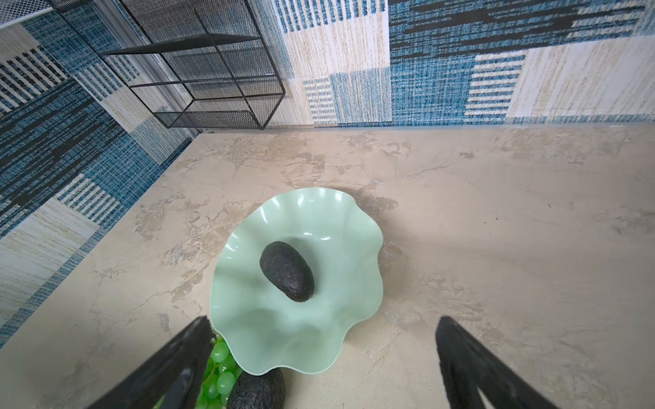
Query: After giving the photo a quarter turn to the left, is the gripper below or above the avocado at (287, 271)?
Result: above
Query: Hand placement for shoving the avocado toward the gripper: left or right side of it, from the camera's view?
Result: left
